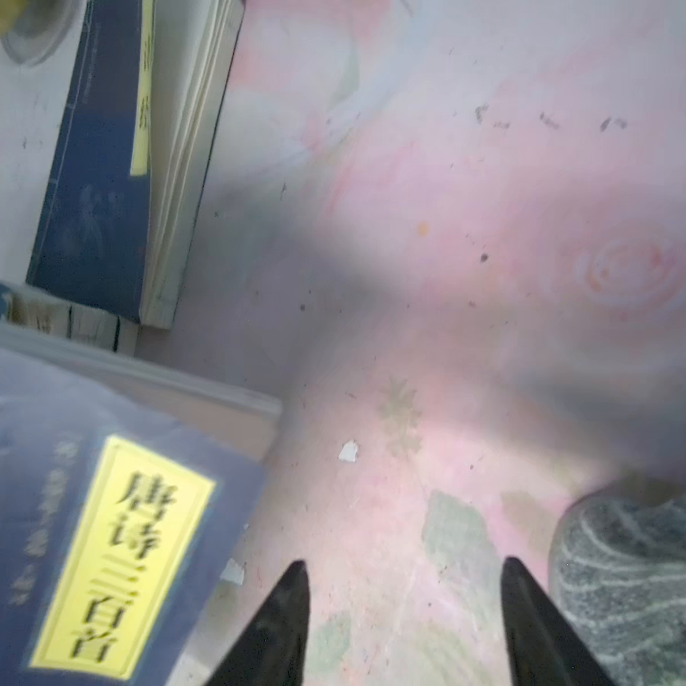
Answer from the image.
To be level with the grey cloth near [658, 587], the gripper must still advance 26 mm.
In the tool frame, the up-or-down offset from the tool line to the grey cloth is 45 mm down.
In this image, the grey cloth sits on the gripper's right.
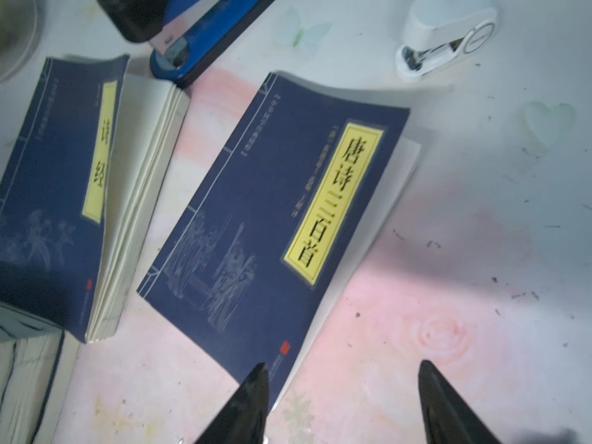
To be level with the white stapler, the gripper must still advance 129 mm.
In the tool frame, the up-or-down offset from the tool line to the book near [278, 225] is 7 mm up.
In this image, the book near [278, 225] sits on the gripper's left.
